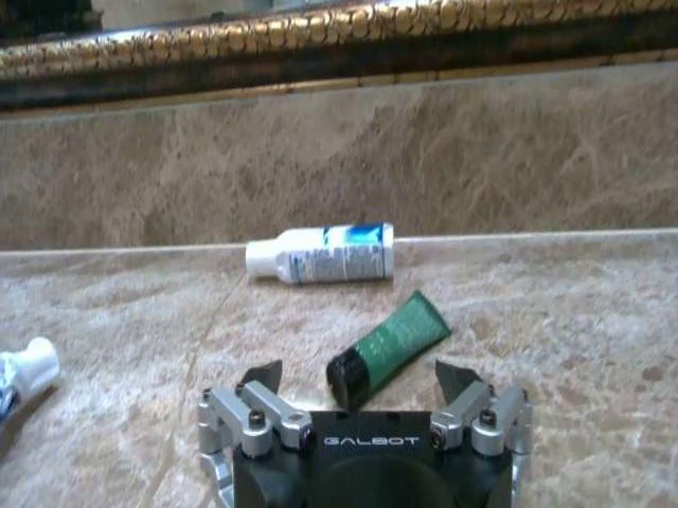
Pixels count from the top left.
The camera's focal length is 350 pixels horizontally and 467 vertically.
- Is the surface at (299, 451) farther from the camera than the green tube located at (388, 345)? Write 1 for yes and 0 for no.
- 0
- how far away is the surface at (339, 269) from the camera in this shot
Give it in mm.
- Around 316 mm
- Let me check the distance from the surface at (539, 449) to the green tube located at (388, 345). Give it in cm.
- Around 9.4 cm
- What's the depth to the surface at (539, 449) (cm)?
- Around 18.6 cm
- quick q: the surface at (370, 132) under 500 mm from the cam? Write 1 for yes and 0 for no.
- 1
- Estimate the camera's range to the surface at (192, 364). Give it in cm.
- Around 26.0 cm
